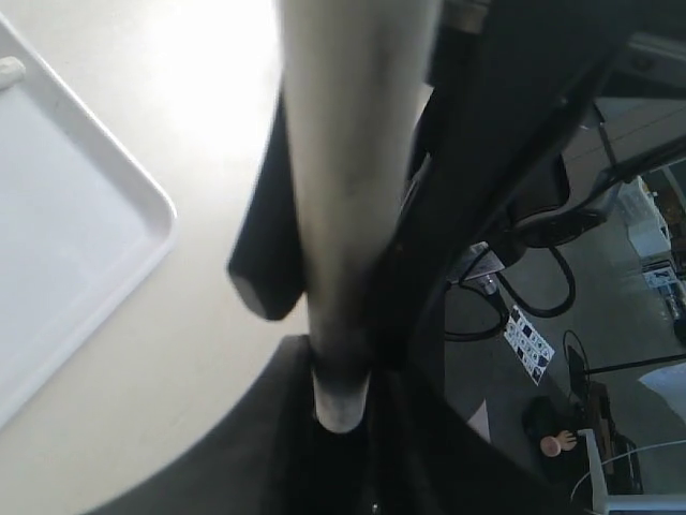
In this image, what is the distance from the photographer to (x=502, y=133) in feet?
0.252

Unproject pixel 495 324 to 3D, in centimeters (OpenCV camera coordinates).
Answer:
(18.1, 10.6, 62.0)

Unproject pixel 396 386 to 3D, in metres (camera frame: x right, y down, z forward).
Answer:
(0.010, 0.027, 0.092)

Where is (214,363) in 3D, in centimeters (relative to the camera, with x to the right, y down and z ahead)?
(-8.2, 8.4, 34.5)

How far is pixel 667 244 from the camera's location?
3.495m

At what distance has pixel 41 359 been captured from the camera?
27.2 cm

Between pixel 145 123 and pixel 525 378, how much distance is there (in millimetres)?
2104

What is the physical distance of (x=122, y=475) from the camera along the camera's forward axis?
28.4 centimetres

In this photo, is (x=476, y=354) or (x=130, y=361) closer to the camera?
(x=130, y=361)

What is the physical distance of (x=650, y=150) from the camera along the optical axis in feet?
1.306

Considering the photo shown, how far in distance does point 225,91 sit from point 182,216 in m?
0.126

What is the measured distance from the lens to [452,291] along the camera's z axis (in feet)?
1.870

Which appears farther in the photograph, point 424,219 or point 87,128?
point 87,128

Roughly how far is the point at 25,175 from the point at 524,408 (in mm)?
2107

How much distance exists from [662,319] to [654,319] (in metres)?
0.167

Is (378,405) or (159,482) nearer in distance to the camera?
(159,482)

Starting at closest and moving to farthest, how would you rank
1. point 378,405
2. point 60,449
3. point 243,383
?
point 378,405 < point 60,449 < point 243,383

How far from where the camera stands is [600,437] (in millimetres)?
2076

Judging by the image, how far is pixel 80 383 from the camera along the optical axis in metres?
0.284

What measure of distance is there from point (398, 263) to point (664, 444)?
3182 mm

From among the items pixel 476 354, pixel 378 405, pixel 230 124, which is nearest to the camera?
pixel 378 405

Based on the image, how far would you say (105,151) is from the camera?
0.333 metres

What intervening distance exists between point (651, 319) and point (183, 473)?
4.218 metres
